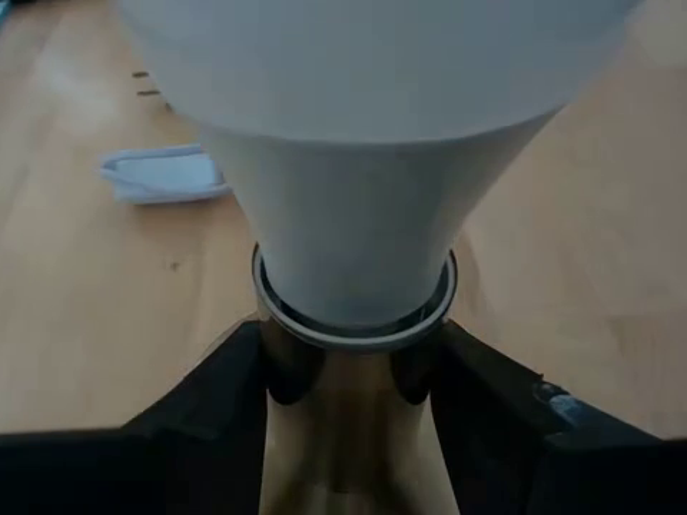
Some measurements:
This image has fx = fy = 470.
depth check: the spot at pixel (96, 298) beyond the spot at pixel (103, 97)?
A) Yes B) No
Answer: B)
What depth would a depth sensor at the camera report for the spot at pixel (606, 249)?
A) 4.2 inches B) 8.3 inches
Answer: B)
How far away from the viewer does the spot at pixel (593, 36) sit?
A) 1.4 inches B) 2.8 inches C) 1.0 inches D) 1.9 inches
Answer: D)
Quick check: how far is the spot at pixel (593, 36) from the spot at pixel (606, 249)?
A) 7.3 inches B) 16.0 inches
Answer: A)
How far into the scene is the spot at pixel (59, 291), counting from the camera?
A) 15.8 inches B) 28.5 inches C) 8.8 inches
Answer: C)
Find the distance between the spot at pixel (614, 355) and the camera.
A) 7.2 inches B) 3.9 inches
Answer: A)
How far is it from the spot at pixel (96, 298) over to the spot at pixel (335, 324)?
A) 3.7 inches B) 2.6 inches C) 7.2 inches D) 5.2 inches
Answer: C)
